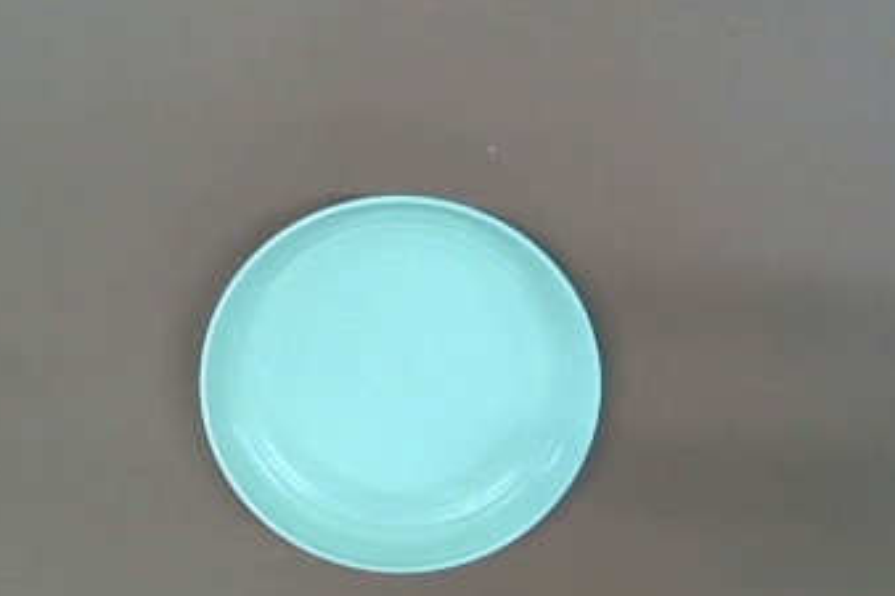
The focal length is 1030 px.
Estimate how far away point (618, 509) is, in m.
0.556
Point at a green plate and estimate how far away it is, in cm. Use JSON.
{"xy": [398, 385], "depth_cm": 53.2}
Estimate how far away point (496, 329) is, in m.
0.525
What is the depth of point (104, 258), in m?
0.515
